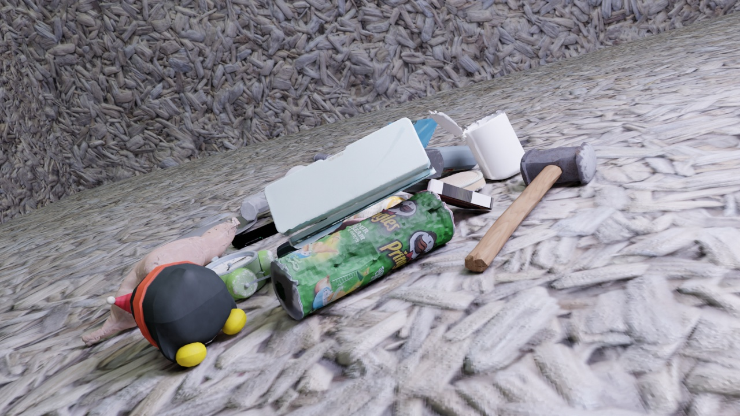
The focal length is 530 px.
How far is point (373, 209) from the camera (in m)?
0.790
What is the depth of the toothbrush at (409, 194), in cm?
77.4
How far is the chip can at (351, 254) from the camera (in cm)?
61.7
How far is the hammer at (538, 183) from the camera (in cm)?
67.6
